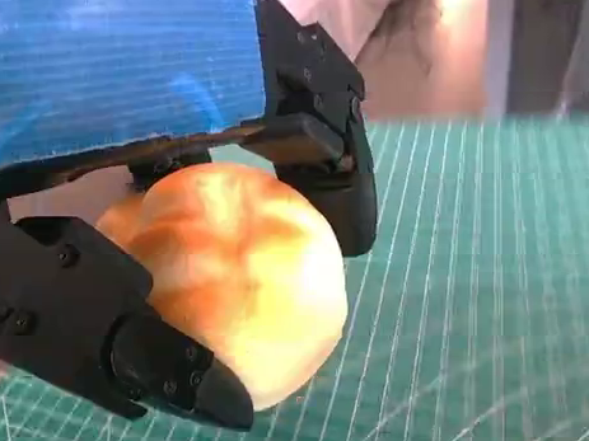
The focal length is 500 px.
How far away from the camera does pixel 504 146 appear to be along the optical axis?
1.001ft

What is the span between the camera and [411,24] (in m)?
2.37

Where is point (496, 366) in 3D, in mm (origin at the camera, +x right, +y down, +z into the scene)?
(75, 54, 192)

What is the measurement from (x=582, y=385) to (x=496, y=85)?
1269 mm

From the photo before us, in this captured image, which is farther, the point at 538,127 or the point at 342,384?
the point at 538,127

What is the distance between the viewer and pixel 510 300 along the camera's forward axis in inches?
8.46

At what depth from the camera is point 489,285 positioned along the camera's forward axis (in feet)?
0.73

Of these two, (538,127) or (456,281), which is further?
(538,127)

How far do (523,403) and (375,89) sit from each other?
6.019 feet

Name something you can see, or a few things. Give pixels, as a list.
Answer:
- bread roll (230, 276)

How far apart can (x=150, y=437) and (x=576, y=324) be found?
0.557 feet

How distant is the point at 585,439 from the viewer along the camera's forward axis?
167mm

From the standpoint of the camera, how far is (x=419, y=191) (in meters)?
0.28

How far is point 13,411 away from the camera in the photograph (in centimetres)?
20.5

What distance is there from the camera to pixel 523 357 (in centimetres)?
19.3

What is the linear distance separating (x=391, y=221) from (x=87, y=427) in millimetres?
174

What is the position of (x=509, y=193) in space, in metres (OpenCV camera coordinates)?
(0.112, -0.014, 0.270)
